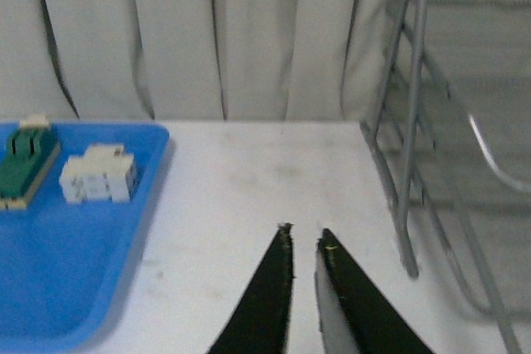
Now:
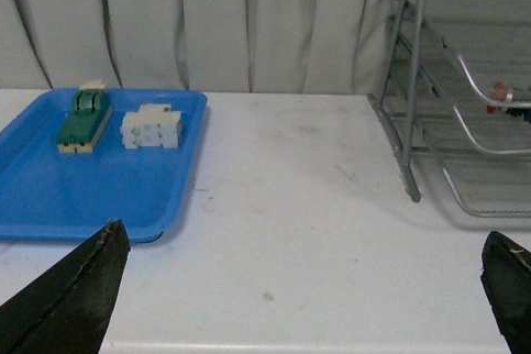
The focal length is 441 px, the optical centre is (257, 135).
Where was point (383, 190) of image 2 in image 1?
[372, 260]
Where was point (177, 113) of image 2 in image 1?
[129, 158]
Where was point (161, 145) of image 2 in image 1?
[109, 197]
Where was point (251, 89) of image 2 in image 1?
[225, 117]
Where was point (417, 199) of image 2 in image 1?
[414, 274]
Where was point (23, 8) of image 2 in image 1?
out of view
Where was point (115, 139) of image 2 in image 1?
[55, 191]
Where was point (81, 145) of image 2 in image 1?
[13, 200]
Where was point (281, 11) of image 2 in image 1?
[255, 30]
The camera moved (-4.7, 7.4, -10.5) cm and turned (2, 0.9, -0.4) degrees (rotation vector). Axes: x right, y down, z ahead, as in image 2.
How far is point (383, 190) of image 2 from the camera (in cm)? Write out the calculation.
In image 1: (372, 260)
Lens distortion: small
With the camera's turn undone = (372, 260) rotated by (-2, -0.9, 0.4) degrees = (365, 277)
Disparity in y = 277 − 190 = 87 px
Pixels from centre = 277 − 135 = 142 px
Depth = (focal length × move down − pixels from centre × move ahead) ÷ disparity = (441 × 7.4 − 142 × (-10.5)) ÷ 87 = (3263.4 − (-1491)) ÷ 87 = 4754.4 ÷ 87 = 54.6 cm
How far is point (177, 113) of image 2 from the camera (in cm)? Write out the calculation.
In image 1: (129, 158)
Lens distortion: small
With the camera's turn undone = (129, 158) rotated by (-2, -0.9, 0.4) degrees = (121, 173)
Disparity in y = 173 − 113 = 60 px
Pixels from centre = 173 − 135 = 38 px
Depth = (focal length × move down − pixels from centre × move ahead) ÷ disparity = (441 × 7.4 − 38 × (-10.5)) ÷ 60 = (3263.4 − (-399)) ÷ 60 = 3662.4 ÷ 60 = 61.0 cm
